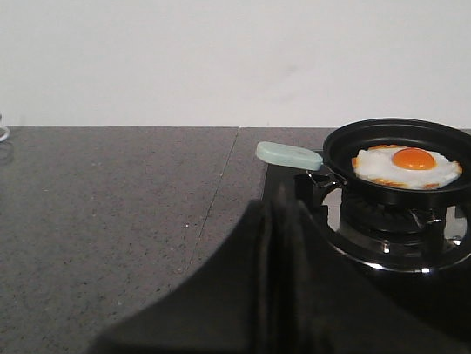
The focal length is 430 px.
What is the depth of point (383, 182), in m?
0.411
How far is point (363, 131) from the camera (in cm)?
50.2
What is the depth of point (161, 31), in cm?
66.9
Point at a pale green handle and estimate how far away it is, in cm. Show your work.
Location: (273, 153)
Edges: (256, 150), (322, 162)
Size in pixels = sqrt((322 - 256)**2 + (162 - 150)**2) = 67 px
Real size ~ 6.3 cm
Distance from the camera = focal length * real size / size in pixels = 430 * 6.3 / 67 = 40.4 cm
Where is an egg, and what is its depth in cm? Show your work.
Location: (397, 166)
Edges: (351, 160), (459, 174)
Size in pixels = sqrt((459 - 351)**2 + (174 - 160)**2) = 109 px
Real size ~ 10.6 cm
Distance from the camera = focal length * real size / size in pixels = 430 * 10.6 / 109 = 41.8 cm
